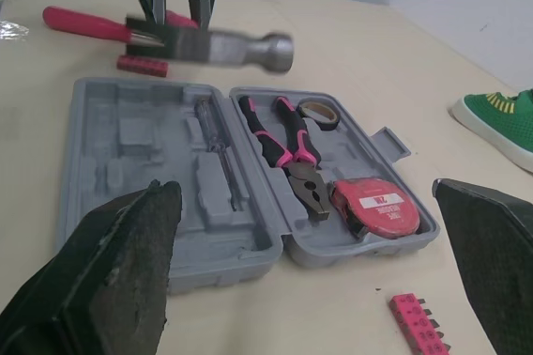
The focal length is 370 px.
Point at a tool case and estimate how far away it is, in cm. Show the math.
Position in the image: (135, 133)
Edge pixels: (61, 180), (421, 204)
Apparent span = √((421 − 61)² + (204 − 180)²) = 361 px
Physical span ≈ 25.3 cm
Distance from the camera = focal length × physical span / apparent span = 370 × 25.3 / 361 = 25.9 cm
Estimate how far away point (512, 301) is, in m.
0.07
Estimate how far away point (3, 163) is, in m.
0.23
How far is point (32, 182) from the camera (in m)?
0.22
